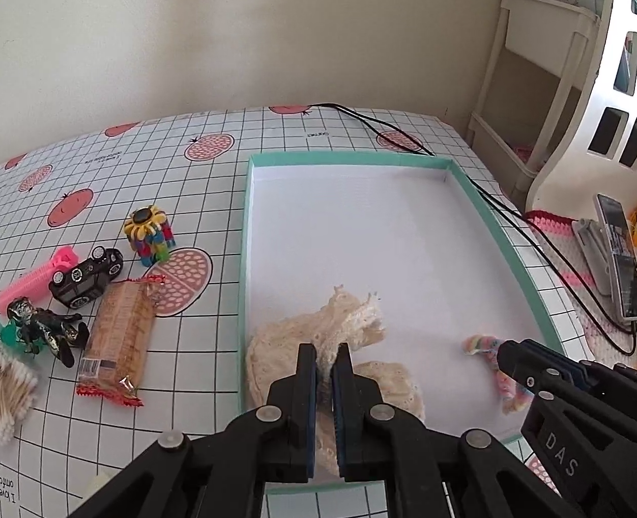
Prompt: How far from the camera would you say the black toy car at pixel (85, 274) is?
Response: 20 cm

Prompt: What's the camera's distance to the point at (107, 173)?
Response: 34 cm

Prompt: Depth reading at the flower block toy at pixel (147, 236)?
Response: 23 cm

